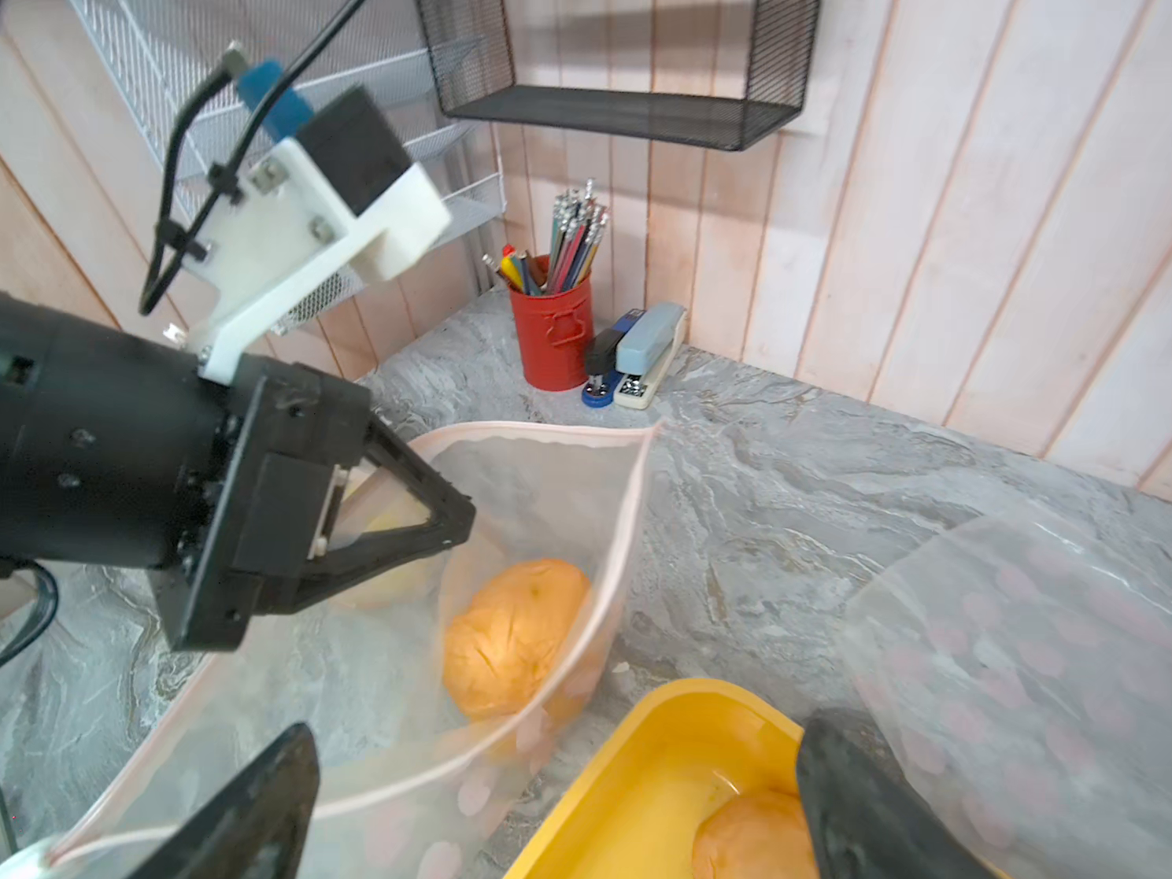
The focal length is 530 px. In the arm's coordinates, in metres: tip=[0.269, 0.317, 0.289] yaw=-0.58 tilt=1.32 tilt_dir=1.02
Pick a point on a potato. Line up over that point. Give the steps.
Potato: at (752, 849)
Spot straight below the gripper: below the image
Offset right in the image ≈ 0.066 m
Offset up in the image ≈ 0.041 m
Image right, in the arm's axes = (cos(yaw), sin(yaw)) = (cos(-0.58), sin(-0.58)) = (0.836, -0.548)
Image up, in the arm's axes = (-sin(yaw), cos(yaw)) = (0.548, 0.836)
Move = offset right * image right + offset up * image up = 0.066 * (0.836, -0.548) + 0.041 * (0.548, 0.836) = (0.078, -0.002) m
Goal = tip + move = (0.269, 0.317) + (0.078, -0.002) = (0.347, 0.315) m
Distance to move = sqrt(0.078^2 + (-0.002)^2) = 0.078 m
Lined up already (within 0.02 m)? 0.078 >= 0.02, so no
